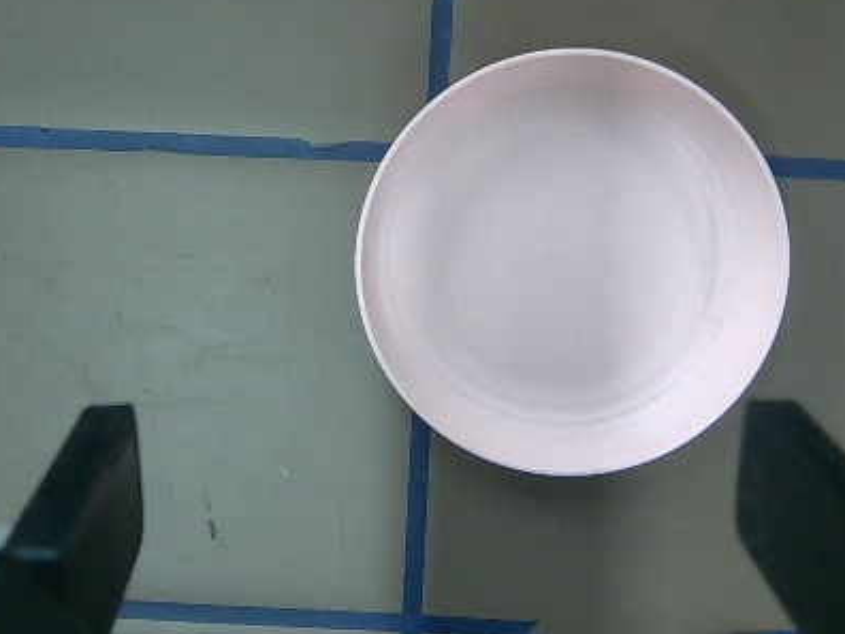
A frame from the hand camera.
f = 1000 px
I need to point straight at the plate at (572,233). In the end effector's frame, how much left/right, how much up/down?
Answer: 7.9 cm to the right / 4.7 cm down
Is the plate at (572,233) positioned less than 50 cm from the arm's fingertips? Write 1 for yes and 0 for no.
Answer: 1
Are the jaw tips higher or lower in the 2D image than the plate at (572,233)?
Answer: lower
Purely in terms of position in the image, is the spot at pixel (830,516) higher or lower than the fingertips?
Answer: lower
